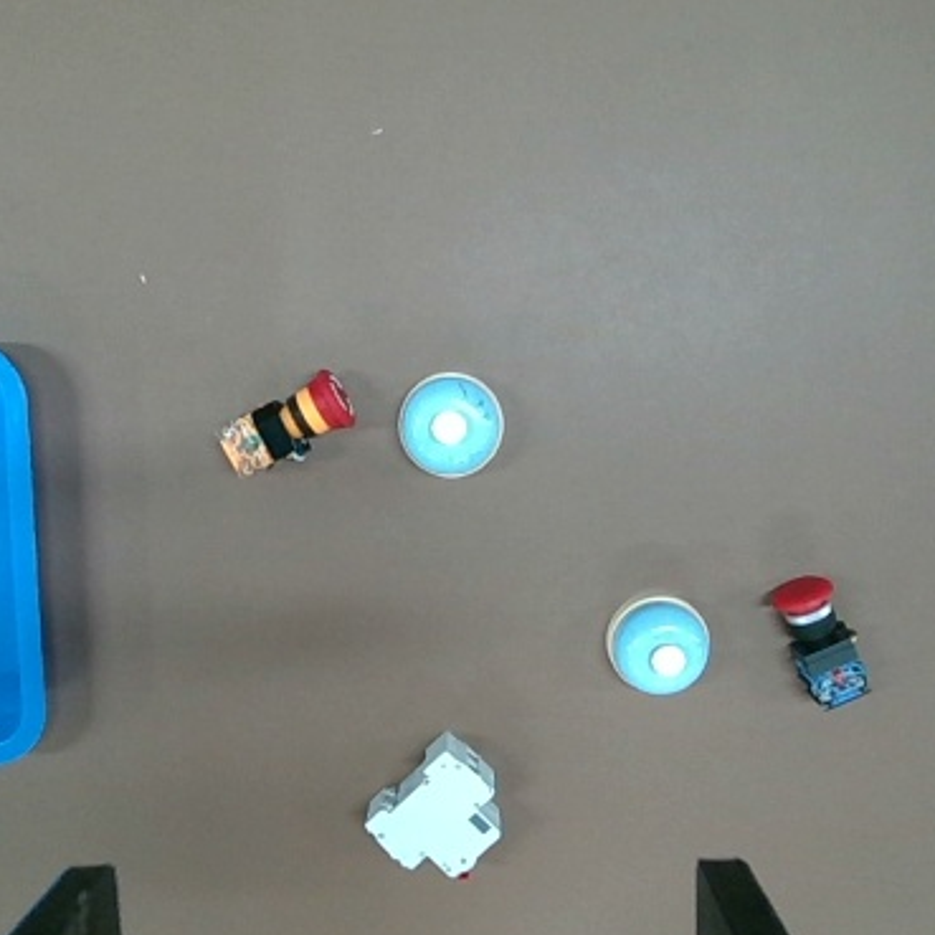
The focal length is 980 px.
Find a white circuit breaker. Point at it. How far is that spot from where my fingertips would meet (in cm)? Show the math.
Where the fingertips would meet: pixel (407, 880), depth ≈ 16.4 cm
White circuit breaker: pixel (434, 817), depth ≈ 61.4 cm
Forward = object depth − fingertip depth = 61.4 − 16.4 = 45.0 cm
Right of the fingertips ≈ -1.3 cm
Down from the fingertips ≈ 12.4 cm
Distance = √(forward² + right² + down²) = √(45.0² + (-1.3)² + 12.4²) = 46.7 cm
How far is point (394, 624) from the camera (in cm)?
62.9
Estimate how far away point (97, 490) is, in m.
0.614
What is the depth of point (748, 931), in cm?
12.5
